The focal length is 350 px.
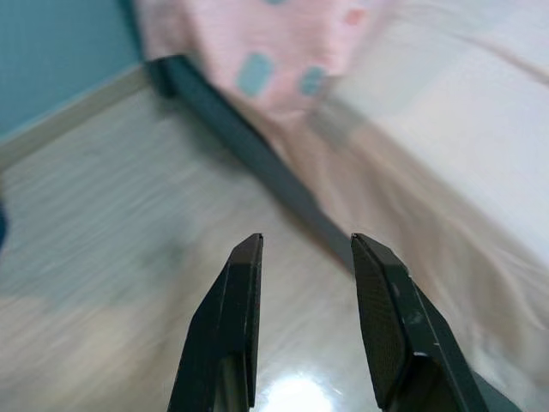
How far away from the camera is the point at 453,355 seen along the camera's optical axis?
65mm

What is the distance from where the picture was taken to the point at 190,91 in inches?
30.70

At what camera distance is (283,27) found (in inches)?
13.54

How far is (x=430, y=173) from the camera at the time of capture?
1.224ft

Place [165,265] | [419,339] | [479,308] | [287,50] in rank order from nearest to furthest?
1. [419,339]
2. [287,50]
3. [479,308]
4. [165,265]

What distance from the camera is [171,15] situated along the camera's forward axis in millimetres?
391

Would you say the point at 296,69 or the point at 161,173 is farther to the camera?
the point at 161,173

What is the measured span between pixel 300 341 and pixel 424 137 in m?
0.486

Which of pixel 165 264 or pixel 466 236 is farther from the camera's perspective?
pixel 165 264

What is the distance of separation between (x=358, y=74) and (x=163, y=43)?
0.266 m

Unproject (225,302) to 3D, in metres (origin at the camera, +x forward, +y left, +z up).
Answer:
(0.076, 0.011, -0.022)

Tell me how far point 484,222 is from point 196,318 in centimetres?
36.9

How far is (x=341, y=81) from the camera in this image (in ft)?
1.324

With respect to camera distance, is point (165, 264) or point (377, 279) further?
point (165, 264)

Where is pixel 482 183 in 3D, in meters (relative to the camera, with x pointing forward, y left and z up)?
(0.363, -0.216, 0.021)

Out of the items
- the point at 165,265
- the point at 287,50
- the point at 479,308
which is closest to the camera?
the point at 287,50

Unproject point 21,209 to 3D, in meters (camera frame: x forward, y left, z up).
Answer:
(0.827, 0.607, -0.015)

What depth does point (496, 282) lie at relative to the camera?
1.256ft

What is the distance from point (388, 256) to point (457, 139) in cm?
34.6

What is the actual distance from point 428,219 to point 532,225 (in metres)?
0.097

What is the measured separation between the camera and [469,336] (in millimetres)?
465

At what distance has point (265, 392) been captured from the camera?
652 mm

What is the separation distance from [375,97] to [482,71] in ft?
0.467
